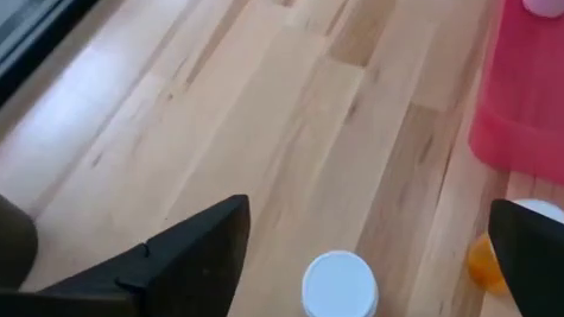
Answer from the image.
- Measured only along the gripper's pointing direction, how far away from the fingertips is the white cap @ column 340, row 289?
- 5.4 centimeters or so.
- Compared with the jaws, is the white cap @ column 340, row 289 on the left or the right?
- Left, no doubt.
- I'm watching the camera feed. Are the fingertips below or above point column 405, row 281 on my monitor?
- The fingertips appear above point column 405, row 281 in the photo.
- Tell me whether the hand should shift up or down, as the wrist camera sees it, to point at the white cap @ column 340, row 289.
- Down, toward the white cap @ column 340, row 289.
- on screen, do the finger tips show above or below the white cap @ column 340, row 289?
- The finger tips appear above the white cap @ column 340, row 289 in the picture.
